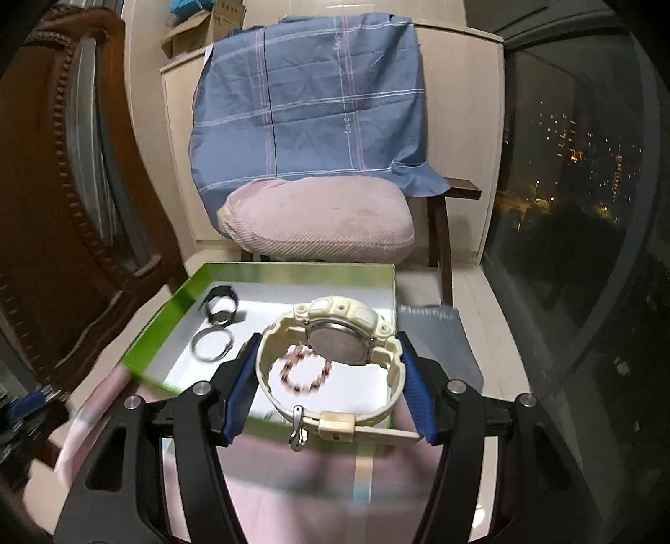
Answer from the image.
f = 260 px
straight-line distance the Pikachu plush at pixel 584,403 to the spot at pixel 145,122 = not in view
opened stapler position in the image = not in the image
nearest to cam (the spot at pixel 397,139|the spot at pixel 506,357) = the spot at pixel 506,357
the spot at pixel 501,414 or the spot at pixel 346,340 nearer camera = the spot at pixel 501,414
box pixel = 167,314
3D distance between the spot at pixel 526,190 and the cream watch at pixel 335,359 = 103 centimetres
pink cushion position in the image = 322,218
